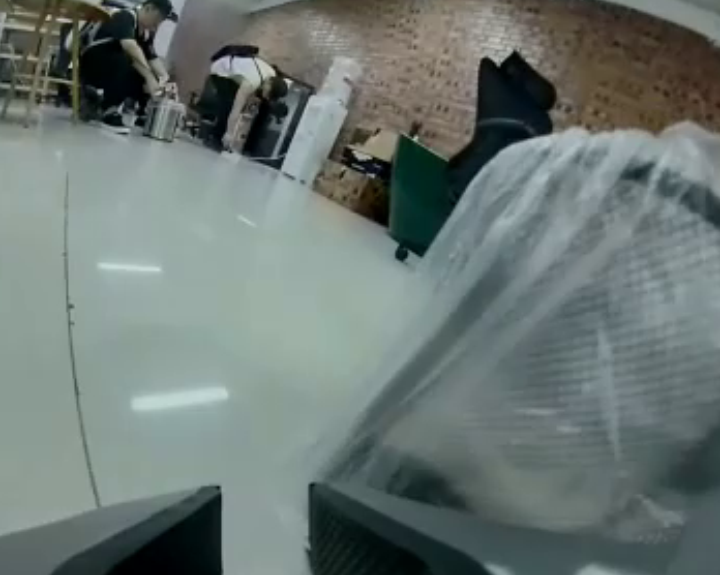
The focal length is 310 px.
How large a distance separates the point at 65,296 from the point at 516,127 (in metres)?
1.203

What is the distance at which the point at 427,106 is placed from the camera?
2666mm

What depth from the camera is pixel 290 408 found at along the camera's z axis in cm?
30.6

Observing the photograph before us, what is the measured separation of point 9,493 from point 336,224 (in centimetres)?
155.7

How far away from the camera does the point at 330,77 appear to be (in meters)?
2.851

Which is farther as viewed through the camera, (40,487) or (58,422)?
(58,422)

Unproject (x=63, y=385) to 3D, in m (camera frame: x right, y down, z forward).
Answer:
(-0.241, 0.075, 0.174)

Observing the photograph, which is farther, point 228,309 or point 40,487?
point 228,309

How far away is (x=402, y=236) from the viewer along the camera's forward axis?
2.108 meters

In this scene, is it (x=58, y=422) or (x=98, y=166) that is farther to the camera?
(x=98, y=166)

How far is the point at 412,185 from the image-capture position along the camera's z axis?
203.4cm

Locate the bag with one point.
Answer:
(594, 334)

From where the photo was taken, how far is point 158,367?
0.837 ft

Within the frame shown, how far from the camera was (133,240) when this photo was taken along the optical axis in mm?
448

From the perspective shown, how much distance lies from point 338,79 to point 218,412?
10.910 feet

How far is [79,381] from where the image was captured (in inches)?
7.39

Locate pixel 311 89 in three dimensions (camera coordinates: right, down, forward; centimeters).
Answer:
(-44.2, -225.7, 334.2)

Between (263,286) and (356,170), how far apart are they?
2275mm

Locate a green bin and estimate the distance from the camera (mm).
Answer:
(418, 193), 2017 mm
